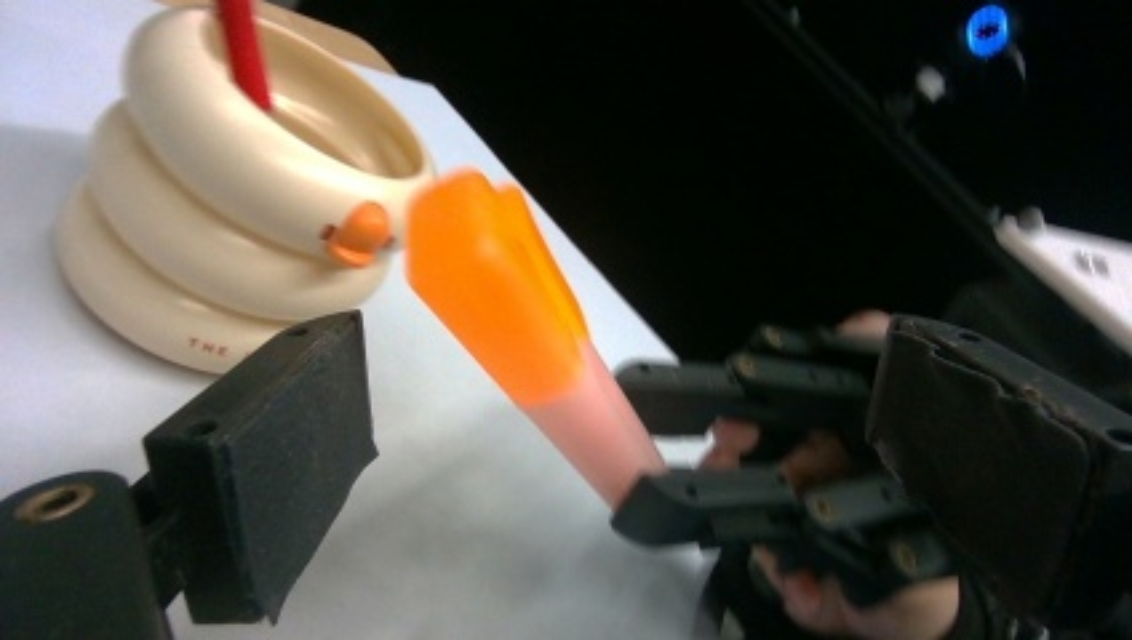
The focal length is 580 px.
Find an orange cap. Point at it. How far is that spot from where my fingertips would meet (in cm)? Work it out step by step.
Where the fingertips would meet: at (615, 359), depth ~ 11.4 cm
Orange cap: at (487, 273), depth ~ 8.9 cm
Ahead = object depth - fingertip depth = 8.9 - 11.4 = -2.5 cm
Right of the fingertips ~ -2.2 cm
Down from the fingertips ~ -1.5 cm
Straight-line distance = sqrt(ahead**2 + right**2 + down**2) = sqrt((-2.5)**2 + (-2.2)**2 + (-1.5)**2) = 3.7 cm
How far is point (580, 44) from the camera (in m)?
1.160
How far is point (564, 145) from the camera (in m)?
1.220
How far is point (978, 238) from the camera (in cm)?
98.0
